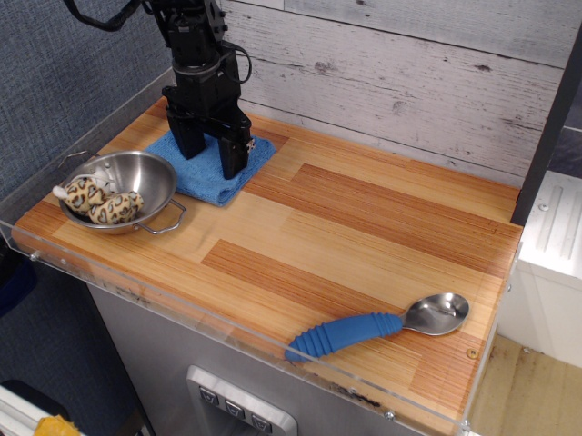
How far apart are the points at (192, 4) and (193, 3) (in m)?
0.005
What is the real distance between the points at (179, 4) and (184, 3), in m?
0.005
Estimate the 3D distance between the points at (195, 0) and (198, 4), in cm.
0.9
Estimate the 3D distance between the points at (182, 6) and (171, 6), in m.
0.008
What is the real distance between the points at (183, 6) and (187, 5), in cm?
0.5
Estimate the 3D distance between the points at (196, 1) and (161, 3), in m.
0.025
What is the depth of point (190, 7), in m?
0.409
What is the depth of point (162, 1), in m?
0.392
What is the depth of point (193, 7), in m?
0.409
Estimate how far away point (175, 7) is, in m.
0.410
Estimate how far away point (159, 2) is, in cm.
39.5
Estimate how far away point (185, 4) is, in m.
0.398
